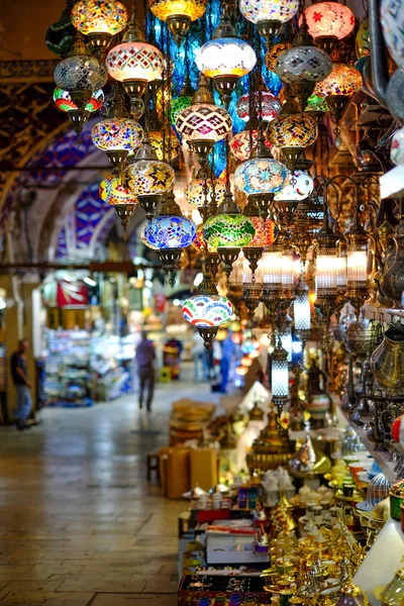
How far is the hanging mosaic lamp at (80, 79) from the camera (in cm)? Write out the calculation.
Edges: (78, 34), (78, 135)
Actual size: about 36.7 cm
Size in pixels = 135 - 34 = 101 px
Focal length: about 960 px
Distance from the camera = focal length * actual size / size in pixels = 960 * 36.7 / 101 = 348.8 cm
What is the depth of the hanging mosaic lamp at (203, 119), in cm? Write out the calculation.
Edges: (201, 75), (204, 164)
Actual size: about 32.1 cm
Size in pixels = sqrt((204 - 201)^2 + (164 - 75)^2) = 89 px
Distance from the camera = focal length * actual size / size in pixels = 960 * 32.1 / 89 = 346.2 cm
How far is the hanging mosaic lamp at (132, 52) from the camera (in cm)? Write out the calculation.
Edges: (133, 12), (133, 100)
Actual size: about 31.8 cm
Size in pixels = 100 - 12 = 88 px
Distance from the camera = focal length * actual size / size in pixels = 960 * 31.8 / 88 = 346.9 cm
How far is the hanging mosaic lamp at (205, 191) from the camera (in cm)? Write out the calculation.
Edges: (184, 192), (225, 192)
Actual size: about 20.0 cm
Size in pixels = 225 - 184 = 41 px
Distance from the camera = focal length * actual size / size in pixels = 960 * 20.0 / 41 = 468.3 cm
